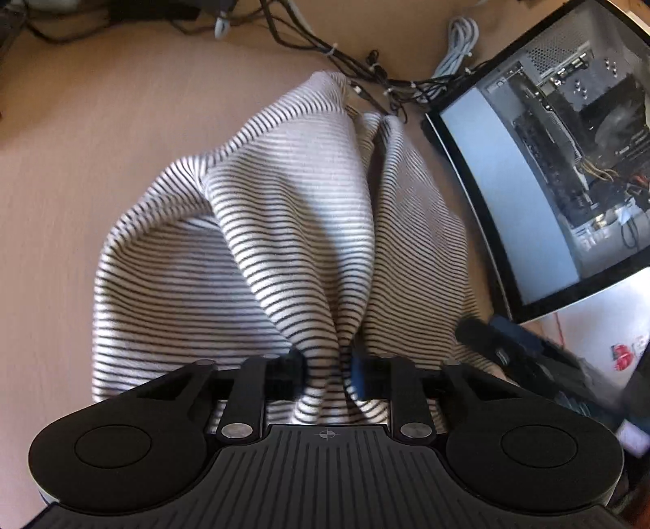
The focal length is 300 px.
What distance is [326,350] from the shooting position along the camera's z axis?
0.12m

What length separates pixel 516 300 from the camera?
316 millimetres

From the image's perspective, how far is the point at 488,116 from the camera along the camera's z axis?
0.35 metres

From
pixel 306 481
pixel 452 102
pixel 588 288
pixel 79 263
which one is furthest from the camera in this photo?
pixel 452 102

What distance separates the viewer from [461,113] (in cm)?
39.2

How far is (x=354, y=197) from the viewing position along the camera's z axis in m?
0.16

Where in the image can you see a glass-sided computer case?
(568, 141)

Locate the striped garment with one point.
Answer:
[293, 227]

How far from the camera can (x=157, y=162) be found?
16.7cm

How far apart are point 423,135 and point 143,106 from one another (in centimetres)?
40.1

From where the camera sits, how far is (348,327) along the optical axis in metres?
0.14

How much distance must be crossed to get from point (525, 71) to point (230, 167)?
1.409 ft

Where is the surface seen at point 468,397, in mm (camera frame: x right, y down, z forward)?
(37, 34, 70)

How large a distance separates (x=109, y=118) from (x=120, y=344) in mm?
163

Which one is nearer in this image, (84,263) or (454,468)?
(454,468)

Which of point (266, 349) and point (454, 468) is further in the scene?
point (266, 349)

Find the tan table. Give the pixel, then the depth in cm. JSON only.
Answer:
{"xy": [101, 141], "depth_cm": 14.8}

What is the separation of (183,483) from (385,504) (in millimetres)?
36

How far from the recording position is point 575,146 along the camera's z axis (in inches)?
10.02

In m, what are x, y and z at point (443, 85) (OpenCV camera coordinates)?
(0.194, -0.308, 0.412)
